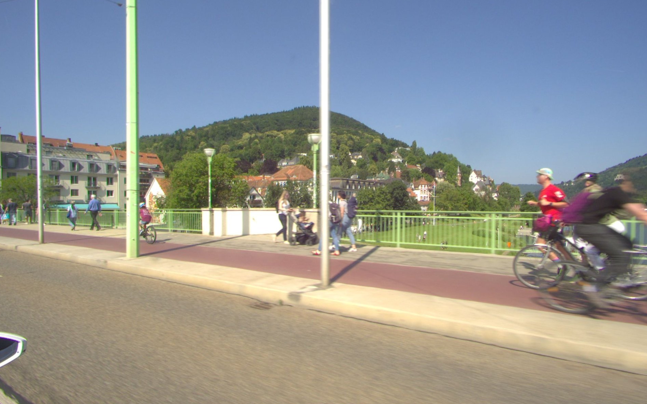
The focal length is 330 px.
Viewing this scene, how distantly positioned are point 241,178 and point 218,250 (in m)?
45.9

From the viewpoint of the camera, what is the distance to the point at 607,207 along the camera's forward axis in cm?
379

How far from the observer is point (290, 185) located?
67.2 meters

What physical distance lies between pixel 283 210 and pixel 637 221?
8551mm

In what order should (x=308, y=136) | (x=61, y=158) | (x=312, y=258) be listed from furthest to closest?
(x=61, y=158) → (x=308, y=136) → (x=312, y=258)

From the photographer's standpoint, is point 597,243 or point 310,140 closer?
point 597,243

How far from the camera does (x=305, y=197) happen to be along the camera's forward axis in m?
68.2

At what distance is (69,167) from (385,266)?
80.3 m

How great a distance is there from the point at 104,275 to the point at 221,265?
263 cm

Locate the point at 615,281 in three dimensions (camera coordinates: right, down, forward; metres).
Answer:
(3.45, 0.91, 3.95)

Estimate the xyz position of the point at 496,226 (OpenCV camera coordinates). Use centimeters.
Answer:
(431, 59, 837)

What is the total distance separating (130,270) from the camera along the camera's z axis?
7738 millimetres

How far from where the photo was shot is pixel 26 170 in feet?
205

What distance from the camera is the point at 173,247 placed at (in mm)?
10350

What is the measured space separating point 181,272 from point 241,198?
4678cm

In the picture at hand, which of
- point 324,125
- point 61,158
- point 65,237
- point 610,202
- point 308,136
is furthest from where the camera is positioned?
point 61,158

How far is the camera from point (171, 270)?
6.96 meters

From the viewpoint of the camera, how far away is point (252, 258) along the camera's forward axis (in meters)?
8.24

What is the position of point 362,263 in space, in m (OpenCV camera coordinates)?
(0.87, 1.34, 7.53)

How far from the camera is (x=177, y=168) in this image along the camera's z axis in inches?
2078

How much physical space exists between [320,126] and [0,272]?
8.25 metres

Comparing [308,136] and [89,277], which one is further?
[308,136]

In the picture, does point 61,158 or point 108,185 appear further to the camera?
point 108,185
